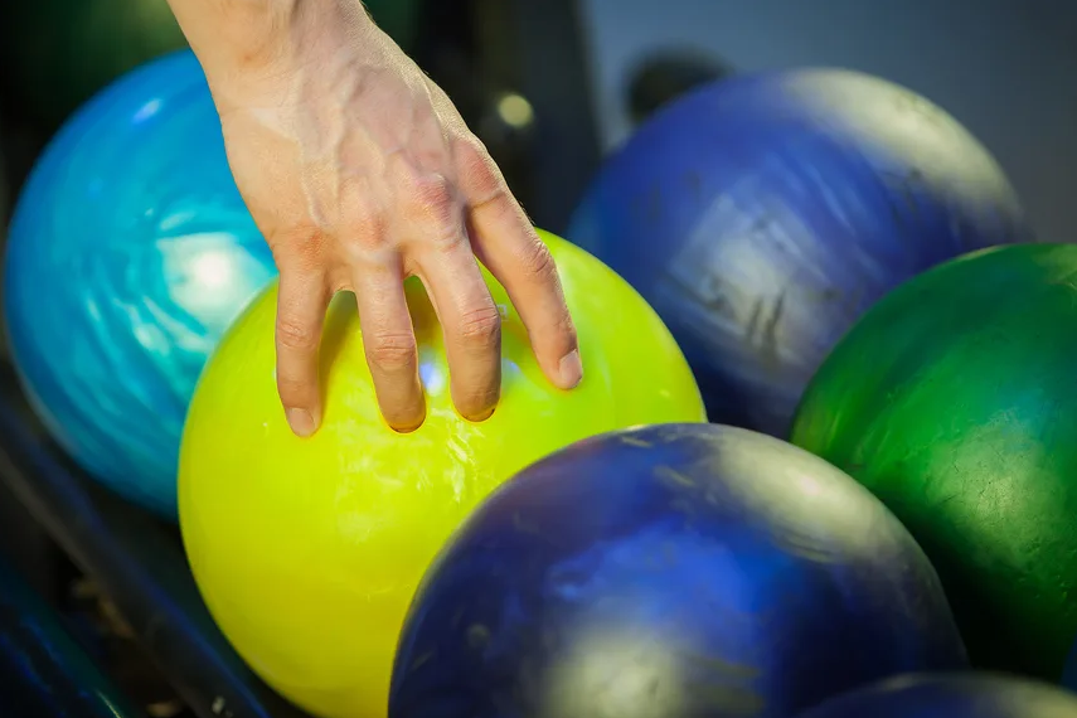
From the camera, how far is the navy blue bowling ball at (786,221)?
Roughly 95.7 centimeters
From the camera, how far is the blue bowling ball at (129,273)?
Roughly 95.4 centimeters
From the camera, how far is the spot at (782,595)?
Roughly 66.6 centimeters
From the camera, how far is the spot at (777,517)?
Roughly 68.4 centimeters
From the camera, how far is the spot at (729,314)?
Roughly 96.0 centimeters
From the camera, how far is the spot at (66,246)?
Roughly 98.2 centimeters
